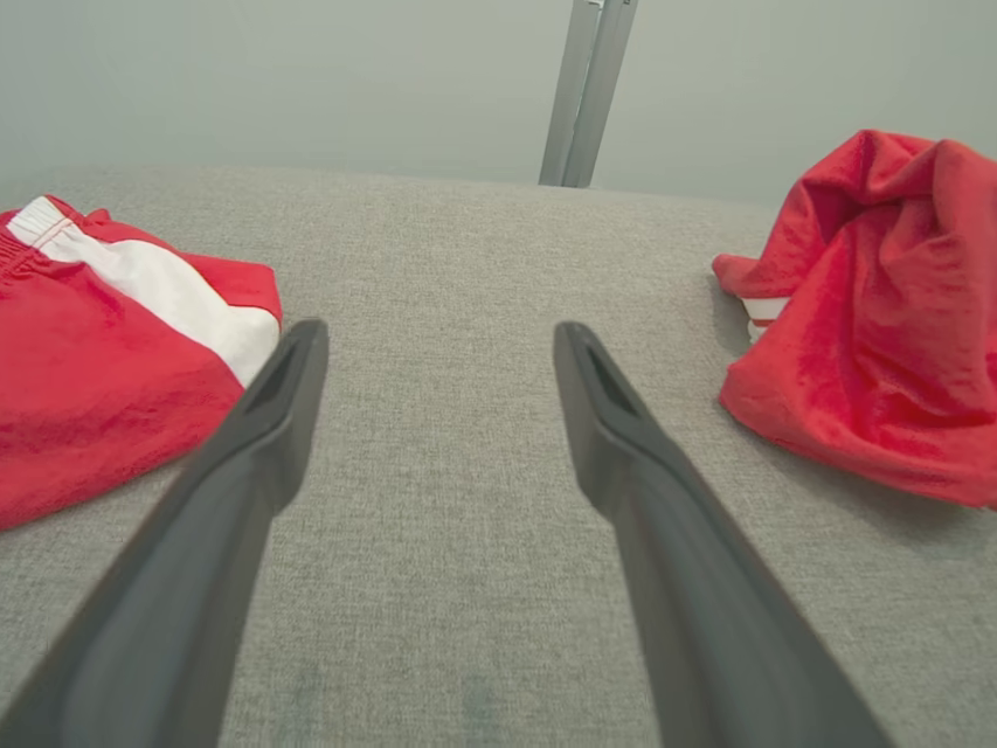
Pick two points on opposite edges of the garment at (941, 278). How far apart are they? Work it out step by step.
Actual span ≈ 12.4 cm
Opposite edges: (941, 142), (941, 498)
Span in pixels = 498 - 142 = 356 px
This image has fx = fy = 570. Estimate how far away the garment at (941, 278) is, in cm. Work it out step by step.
Depth = focal length · actual span / span in pixels = 570 · 12.4 / 356 = 19.9 cm
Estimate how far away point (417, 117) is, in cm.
71.0
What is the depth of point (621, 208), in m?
0.422
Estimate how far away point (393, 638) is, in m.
0.168
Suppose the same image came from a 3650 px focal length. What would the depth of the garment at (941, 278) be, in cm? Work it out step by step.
Depth = focal length · actual span / span in pixels = 3650 · 12.4 / 356 = 127.1 cm
